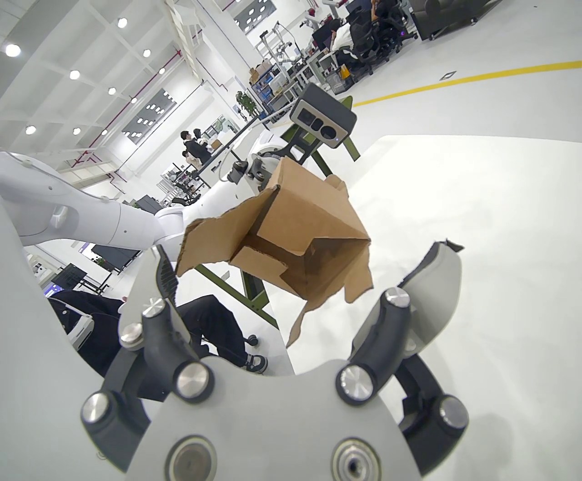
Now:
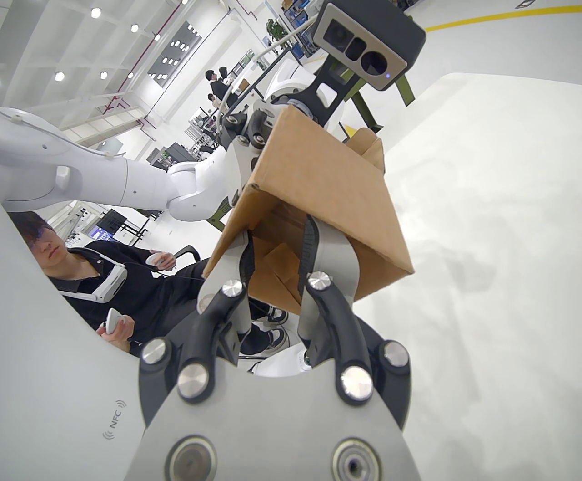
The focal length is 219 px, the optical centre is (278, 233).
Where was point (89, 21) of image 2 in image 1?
[67, 82]
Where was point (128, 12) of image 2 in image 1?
[107, 76]
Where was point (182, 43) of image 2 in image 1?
[158, 106]
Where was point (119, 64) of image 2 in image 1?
[93, 122]
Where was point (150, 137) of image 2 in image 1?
[119, 190]
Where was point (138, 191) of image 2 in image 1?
[128, 230]
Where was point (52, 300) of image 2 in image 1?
[52, 322]
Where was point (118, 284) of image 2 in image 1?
[84, 336]
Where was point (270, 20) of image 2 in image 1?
[239, 92]
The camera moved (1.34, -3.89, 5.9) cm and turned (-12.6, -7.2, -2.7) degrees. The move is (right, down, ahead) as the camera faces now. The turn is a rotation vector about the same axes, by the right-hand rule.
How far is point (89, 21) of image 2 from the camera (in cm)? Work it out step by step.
In image 1: (67, 82)
Lens distortion: too large to triangulate
Estimated depth ≈ 341.0 cm
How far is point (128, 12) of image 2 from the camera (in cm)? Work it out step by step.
In image 1: (107, 76)
Lens distortion: too large to triangulate
Estimated depth ≈ 392.8 cm
